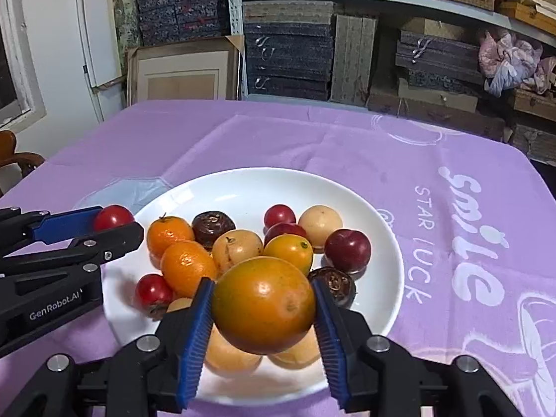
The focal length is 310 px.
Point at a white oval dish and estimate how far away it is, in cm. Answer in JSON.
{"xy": [242, 194], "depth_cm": 34.5}
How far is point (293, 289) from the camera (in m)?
0.106
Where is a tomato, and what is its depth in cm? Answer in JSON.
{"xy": [113, 216], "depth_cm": 18.1}
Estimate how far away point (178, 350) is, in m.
0.077
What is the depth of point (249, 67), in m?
1.280
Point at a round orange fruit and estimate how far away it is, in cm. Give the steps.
Position in the image: (168, 230)
Edge pixels: (147, 245), (188, 222)
Span in the image = √((188 - 147)² + (245 - 222)²) = 47 px
True span ≈ 4.4 cm
Depth = focal length · true span / span in the image = 310 · 4.4 / 47 = 29.0 cm
